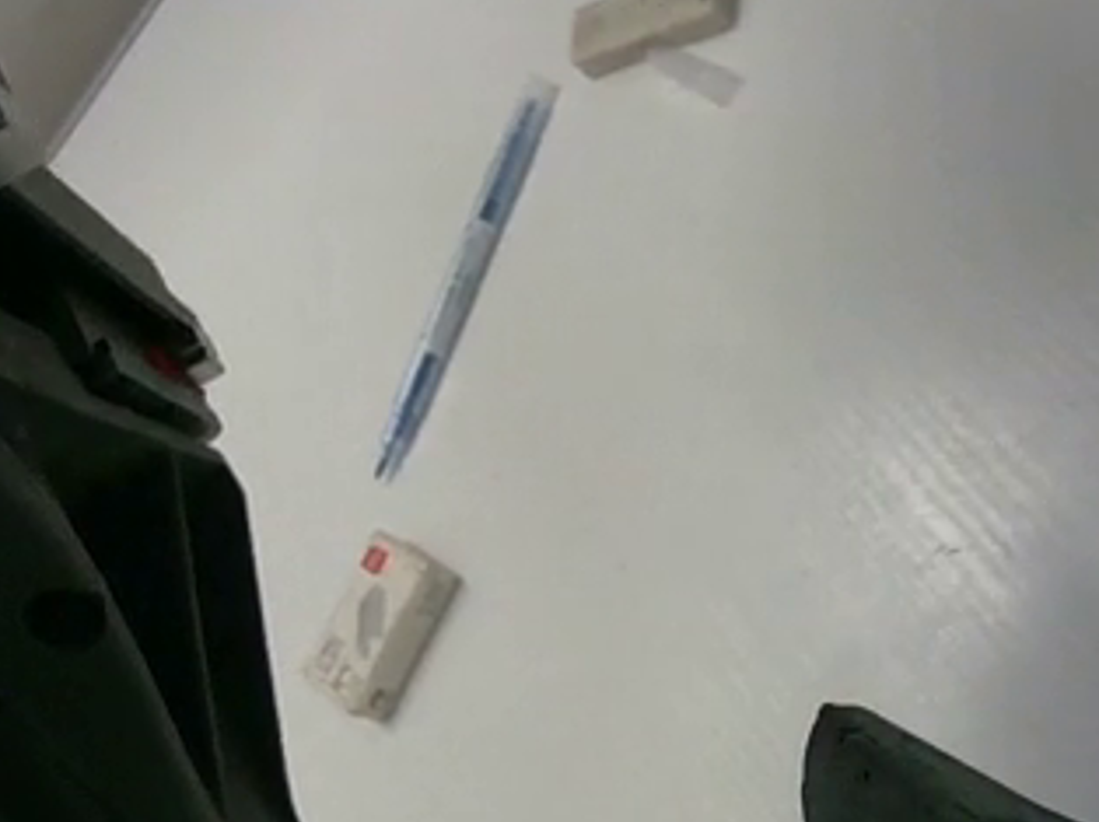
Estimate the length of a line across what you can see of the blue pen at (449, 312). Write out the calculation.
Actual span ~ 14.5 cm
Edge pixels: (382, 476), (544, 82)
Apparent span = sqrt((544 - 382)**2 + (476 - 82)**2) = 426 px
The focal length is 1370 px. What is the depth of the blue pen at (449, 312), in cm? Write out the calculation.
Depth = focal length * actual span / apparent span = 1370 * 14.5 / 426 = 46.6 cm
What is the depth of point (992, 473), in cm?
33.1
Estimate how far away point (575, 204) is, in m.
0.444
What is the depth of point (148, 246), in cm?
61.1
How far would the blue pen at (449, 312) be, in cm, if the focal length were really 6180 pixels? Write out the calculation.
Depth = focal length * actual span / apparent span = 6180 * 14.5 / 426 = 210.4 cm
